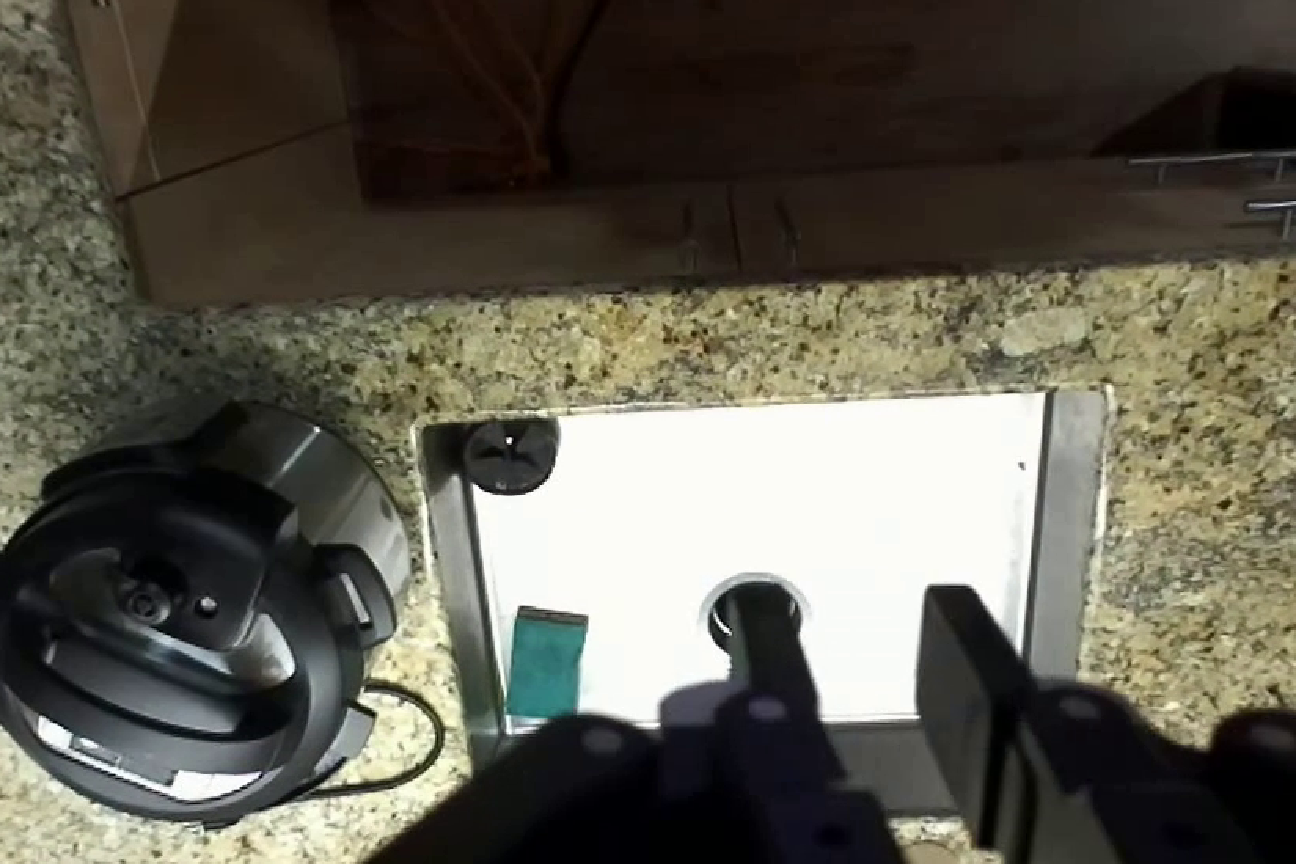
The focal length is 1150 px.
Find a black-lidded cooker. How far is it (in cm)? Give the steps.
Pixel: (186, 627)
Opposite edges: (129, 444), (260, 811)
Size in the image = sqrt((260 - 129)**2 + (811 - 444)**2) = 390 px
Actual size ~ 24.2 cm
Distance = focal length * actual size / size in the image = 1150 * 24.2 / 390 = 71.4 cm
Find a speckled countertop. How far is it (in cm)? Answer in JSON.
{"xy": [1293, 461], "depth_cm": 86.8}
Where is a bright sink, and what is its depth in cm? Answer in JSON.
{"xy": [775, 495], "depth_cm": 107.0}
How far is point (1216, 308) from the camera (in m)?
0.819
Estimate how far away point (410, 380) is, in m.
0.853
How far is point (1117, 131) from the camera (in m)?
1.555
